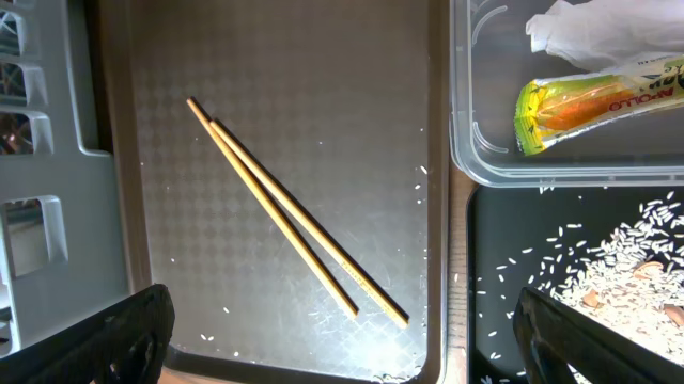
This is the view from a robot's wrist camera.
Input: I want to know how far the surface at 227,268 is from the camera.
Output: 32.6 cm
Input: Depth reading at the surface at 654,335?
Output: 23.8 cm
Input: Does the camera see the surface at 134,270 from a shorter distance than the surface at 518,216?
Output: No
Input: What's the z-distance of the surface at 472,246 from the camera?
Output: 26.5 cm
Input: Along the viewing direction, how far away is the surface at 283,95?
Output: 29.0 cm
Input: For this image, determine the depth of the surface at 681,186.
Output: 22.6 cm
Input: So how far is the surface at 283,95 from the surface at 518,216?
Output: 20.7 cm
